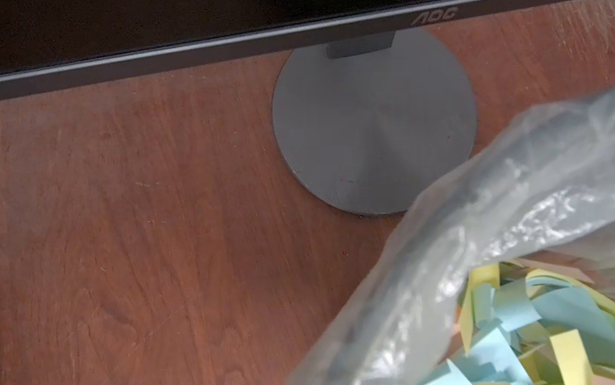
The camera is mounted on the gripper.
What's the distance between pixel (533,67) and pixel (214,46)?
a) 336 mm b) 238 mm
a) 336 mm
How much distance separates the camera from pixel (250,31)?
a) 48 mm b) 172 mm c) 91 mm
b) 172 mm
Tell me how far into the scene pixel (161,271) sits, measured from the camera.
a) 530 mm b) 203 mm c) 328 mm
c) 328 mm
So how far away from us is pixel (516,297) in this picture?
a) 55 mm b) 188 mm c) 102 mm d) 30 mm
b) 188 mm
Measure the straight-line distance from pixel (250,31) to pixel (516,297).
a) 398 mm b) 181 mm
b) 181 mm
